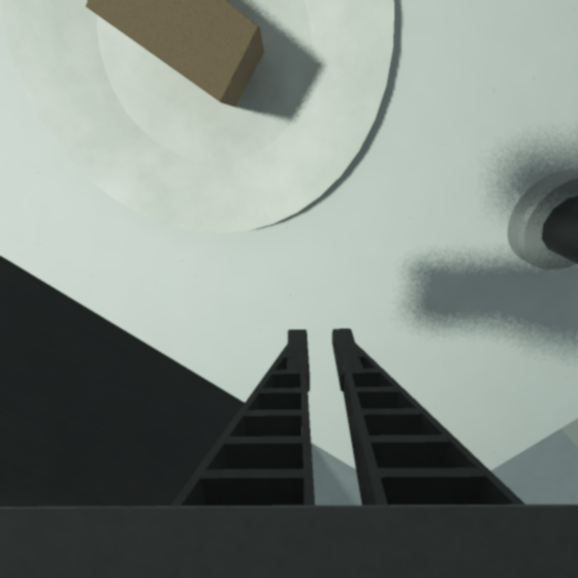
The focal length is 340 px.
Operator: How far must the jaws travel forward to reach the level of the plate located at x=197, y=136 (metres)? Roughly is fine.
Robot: Something like 0.17 metres.
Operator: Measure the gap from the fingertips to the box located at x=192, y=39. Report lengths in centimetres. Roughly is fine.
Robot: The fingertips are 17 centimetres from the box located at x=192, y=39.
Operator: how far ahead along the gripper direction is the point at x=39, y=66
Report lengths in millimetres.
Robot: Looks like 155 millimetres.
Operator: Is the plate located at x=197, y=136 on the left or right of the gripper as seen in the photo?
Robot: Going by the photo, left.
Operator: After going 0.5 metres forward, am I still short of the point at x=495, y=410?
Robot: No
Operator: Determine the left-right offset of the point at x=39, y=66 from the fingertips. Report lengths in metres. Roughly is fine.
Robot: Roughly 0.19 metres to the left for the point at x=39, y=66.
